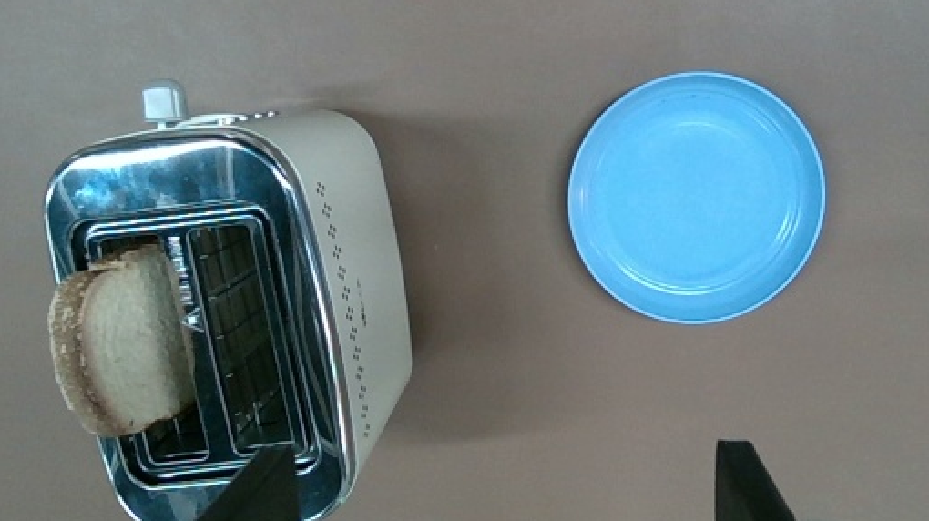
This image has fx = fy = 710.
Measuring the bread slice at x=122, y=363's sideways offset from the gripper along the camera's right-to-left axis, is it positive or negative? Return JSON.
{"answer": "positive"}
In the picture, is moving to the bread slice at x=122, y=363 from the centre a move towards or away from the left edge? Return JSON.
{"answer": "towards"}
Suppose the toaster at x=265, y=204 and a cup placed at the exact middle of the image trade positions. Which way does the cup travel, left or right? Return JSON.
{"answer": "left"}
